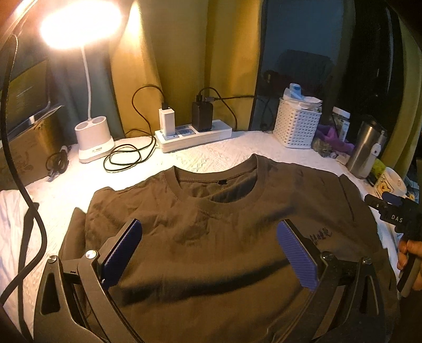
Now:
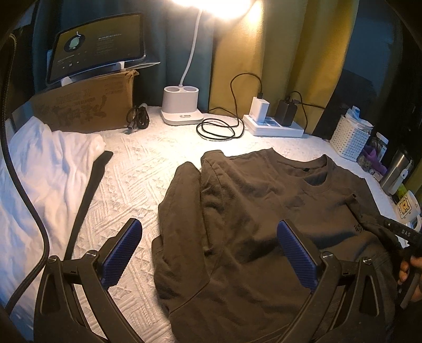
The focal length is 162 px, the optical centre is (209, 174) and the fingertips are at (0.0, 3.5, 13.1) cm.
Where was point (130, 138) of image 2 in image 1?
[52, 185]
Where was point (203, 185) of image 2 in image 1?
[85, 231]
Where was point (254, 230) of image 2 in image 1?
[124, 275]
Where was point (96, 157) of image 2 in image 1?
[25, 212]
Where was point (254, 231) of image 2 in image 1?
[123, 277]
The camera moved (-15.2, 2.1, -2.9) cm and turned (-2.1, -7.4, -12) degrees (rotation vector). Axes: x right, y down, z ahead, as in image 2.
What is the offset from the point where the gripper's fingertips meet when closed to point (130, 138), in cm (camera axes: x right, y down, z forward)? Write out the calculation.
Same point in image 1: (52, 185)
Lens distortion: too large to triangulate
Depth by eye ~ 30.0 cm
Right of the camera ~ -16.4 cm
Down from the camera ~ -7.4 cm
From the fingertips = (right, down, depth) - fingertips = (-16.4, -7.4, 30.0) - (0.0, 3.5, 13.1) = (-16.4, -10.9, 16.9) cm
Between the fingers? no
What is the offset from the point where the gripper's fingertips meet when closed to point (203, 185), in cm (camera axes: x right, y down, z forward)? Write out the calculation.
Same point in image 1: (85, 231)
Lens distortion: too large to triangulate
Depth by eye ~ 21.8 cm
Right of the camera = (x - centre x) * depth / focal length = (203 - 209) * 21.8 / 162 = -0.8 cm
Down from the camera = (y - centre y) * depth / focal length = (185 - 174) * 21.8 / 162 = 1.5 cm
From the fingertips = (right, down, depth) - fingertips = (-0.8, 1.5, 21.8) - (0.0, 3.5, 13.1) = (-0.8, -2.0, 8.7) cm
Between the fingers? no
